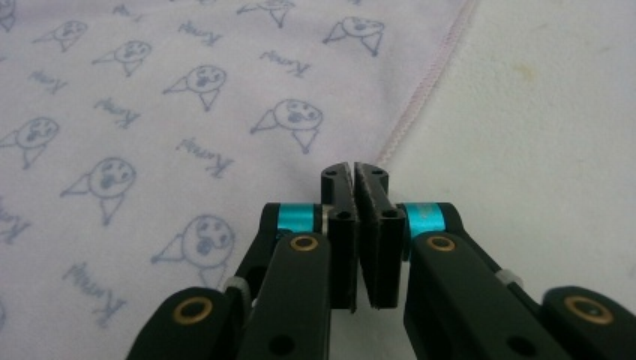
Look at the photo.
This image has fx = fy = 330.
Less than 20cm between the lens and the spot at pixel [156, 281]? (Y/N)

Y.

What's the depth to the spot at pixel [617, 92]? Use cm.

12.8cm or so.

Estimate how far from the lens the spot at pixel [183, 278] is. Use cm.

Estimated at 10.8cm.

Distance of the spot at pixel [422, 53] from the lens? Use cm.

Approximately 15.0cm.

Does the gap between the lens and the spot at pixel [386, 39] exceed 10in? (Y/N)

N.

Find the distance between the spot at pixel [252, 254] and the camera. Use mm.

Somewhere near 75mm.

